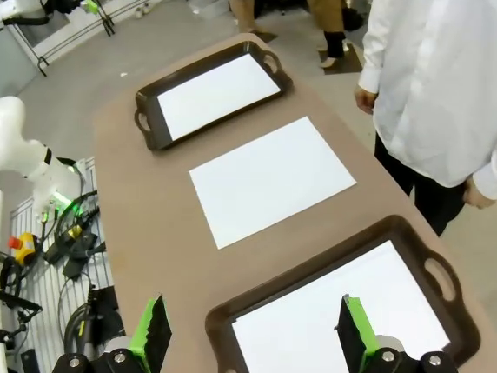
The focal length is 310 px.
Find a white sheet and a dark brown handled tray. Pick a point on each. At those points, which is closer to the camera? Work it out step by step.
White sheet: at (286, 171), depth ≈ 63.2 cm
Dark brown handled tray: at (394, 229), depth ≈ 51.1 cm
Compare the depths: 51.1 < 63.2
Closer to the camera: dark brown handled tray
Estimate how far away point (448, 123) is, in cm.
51.0
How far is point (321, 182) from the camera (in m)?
0.604
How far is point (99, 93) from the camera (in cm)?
264.8
